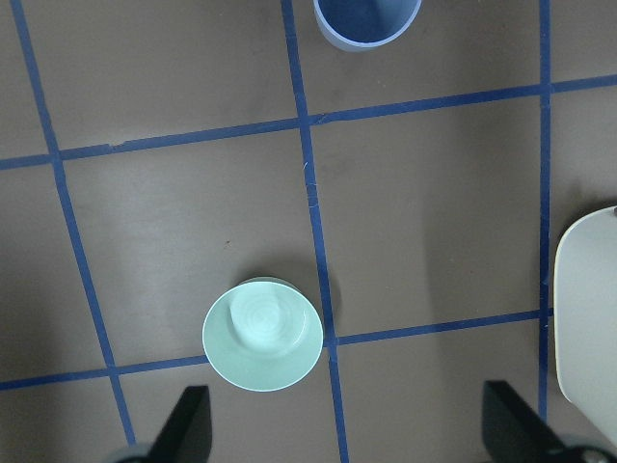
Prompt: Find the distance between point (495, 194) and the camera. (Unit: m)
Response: It's roughly 0.456 m from the lens.

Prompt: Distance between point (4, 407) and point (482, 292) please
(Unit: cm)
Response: Around 54.9 cm.

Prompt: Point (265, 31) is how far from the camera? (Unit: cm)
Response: Its depth is about 41.1 cm.

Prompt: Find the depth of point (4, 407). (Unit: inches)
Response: About 19.8 in from the camera.

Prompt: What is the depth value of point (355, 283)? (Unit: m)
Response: About 0.477 m from the camera.

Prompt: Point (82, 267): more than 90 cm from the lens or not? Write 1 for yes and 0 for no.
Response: 0

